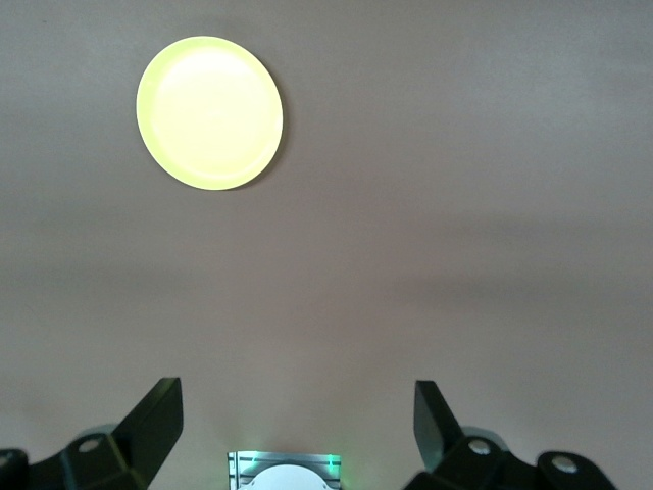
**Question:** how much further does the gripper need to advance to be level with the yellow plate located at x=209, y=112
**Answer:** 37.2cm.

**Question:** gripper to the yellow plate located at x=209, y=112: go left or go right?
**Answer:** Left.

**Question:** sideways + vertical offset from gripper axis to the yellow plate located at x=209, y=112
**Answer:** Left by 14.0cm, up by 19.2cm.

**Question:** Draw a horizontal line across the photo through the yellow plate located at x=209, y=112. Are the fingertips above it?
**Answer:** No.

